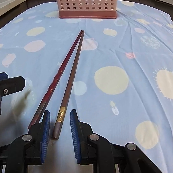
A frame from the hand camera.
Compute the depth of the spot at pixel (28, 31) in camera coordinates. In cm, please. 29.3 cm
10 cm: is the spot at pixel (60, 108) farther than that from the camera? Yep
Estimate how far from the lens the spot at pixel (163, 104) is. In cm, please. 15.1 cm
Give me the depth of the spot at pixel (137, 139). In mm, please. 124 mm
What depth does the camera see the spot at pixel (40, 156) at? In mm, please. 62 mm
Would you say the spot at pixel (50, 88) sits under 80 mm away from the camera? Nope
